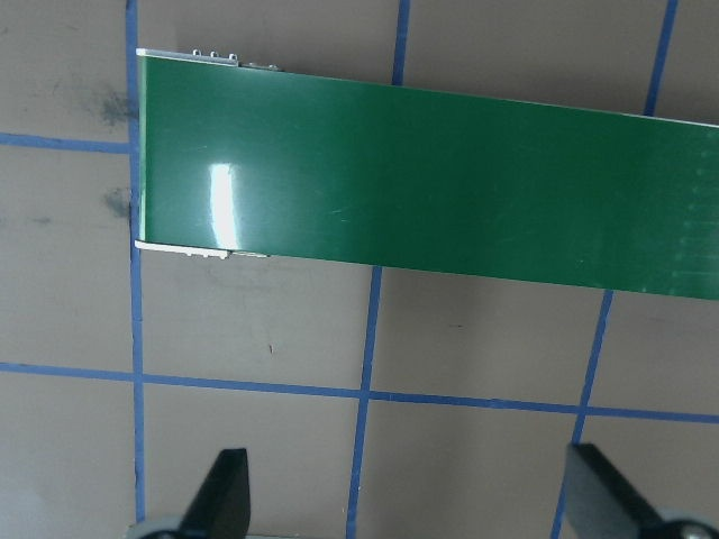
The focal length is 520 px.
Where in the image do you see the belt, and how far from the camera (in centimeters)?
[449,170], 43.0 centimeters

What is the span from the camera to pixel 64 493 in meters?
0.583

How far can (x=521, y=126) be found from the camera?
1.386 ft

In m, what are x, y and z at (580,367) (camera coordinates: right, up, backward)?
(0.230, -0.109, -0.556)

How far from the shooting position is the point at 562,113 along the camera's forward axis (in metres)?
0.421

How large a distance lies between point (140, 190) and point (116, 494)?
36.7cm

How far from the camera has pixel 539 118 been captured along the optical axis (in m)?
0.421

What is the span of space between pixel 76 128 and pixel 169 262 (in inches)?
5.88

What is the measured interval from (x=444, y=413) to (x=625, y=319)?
215 mm

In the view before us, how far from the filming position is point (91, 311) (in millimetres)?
531

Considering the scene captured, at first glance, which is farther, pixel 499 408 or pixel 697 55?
pixel 499 408

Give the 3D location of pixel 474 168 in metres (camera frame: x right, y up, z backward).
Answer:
(0.090, 0.081, -0.430)

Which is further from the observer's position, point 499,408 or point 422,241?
point 499,408

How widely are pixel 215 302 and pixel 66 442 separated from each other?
0.778 ft

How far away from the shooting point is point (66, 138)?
0.488 m

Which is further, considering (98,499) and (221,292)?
(98,499)

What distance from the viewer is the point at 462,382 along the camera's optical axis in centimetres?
55.8

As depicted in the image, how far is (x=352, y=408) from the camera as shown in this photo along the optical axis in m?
0.563
